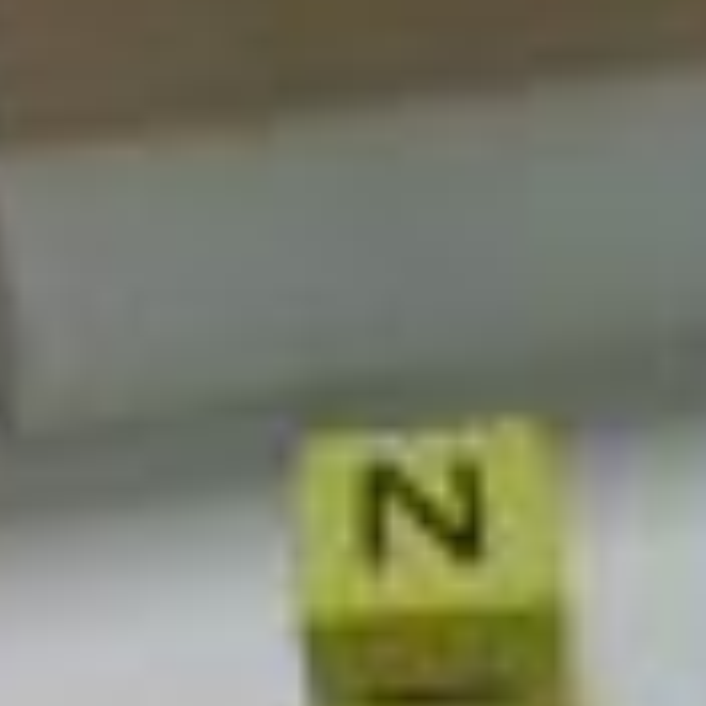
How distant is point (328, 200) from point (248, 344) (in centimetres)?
3.2

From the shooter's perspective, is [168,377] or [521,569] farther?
[168,377]

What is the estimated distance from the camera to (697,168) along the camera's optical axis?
273 millimetres

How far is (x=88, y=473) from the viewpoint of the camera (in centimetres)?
28.6

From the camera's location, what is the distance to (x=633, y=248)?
28.2 centimetres

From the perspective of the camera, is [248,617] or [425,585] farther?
[248,617]

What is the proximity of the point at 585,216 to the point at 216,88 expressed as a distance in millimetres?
72

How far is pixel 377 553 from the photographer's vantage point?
21.7 centimetres

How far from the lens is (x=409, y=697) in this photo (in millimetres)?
219

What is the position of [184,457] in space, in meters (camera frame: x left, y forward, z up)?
(0.028, 0.287, -0.018)

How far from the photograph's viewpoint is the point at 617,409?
0.946ft

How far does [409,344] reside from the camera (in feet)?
0.955

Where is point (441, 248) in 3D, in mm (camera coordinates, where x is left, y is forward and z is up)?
(-15, 279, 17)

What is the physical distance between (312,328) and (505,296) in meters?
0.033

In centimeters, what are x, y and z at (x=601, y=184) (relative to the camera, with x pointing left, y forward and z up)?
(-4.1, 27.3, 2.8)

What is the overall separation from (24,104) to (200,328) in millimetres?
61

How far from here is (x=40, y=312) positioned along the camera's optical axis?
27.8 centimetres

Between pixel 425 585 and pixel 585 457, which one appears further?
pixel 585 457

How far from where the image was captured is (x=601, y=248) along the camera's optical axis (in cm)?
28.2

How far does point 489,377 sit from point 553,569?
0.089 metres

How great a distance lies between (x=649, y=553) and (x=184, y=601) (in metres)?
0.072
